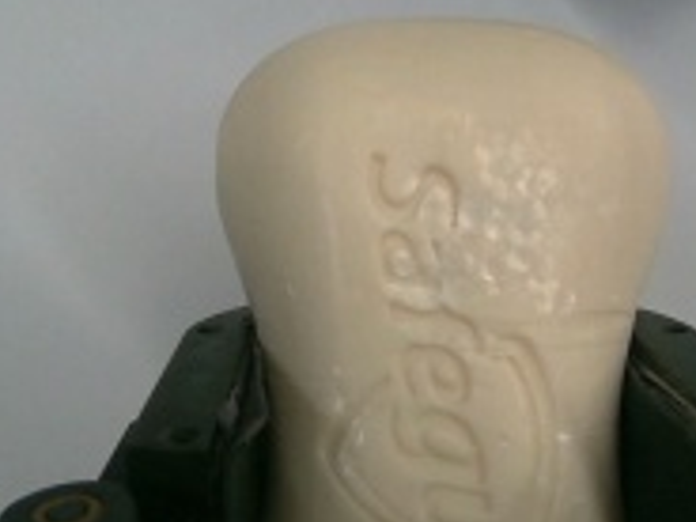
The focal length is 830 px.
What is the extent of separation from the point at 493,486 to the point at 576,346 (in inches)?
0.63

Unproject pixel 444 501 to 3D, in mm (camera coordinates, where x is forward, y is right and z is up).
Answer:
(76, 9, -23)

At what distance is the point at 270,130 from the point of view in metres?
0.08

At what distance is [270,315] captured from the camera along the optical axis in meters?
0.08

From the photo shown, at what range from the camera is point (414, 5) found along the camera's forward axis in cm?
18.9

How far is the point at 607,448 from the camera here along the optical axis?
3.23 inches

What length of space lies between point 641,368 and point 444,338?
0.02m

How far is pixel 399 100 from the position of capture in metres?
0.08

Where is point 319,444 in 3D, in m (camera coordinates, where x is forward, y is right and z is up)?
(0.078, -0.003, -0.018)

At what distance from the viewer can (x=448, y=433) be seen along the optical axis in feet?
0.25

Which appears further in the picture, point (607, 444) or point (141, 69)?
point (141, 69)

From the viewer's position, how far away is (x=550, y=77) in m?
0.08

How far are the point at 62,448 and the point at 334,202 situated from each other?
0.11 m

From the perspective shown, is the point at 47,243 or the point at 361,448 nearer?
the point at 361,448

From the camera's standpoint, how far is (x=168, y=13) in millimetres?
186

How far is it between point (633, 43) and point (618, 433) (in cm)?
12.9

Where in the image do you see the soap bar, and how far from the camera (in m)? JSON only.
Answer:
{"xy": [444, 383], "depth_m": 0.077}
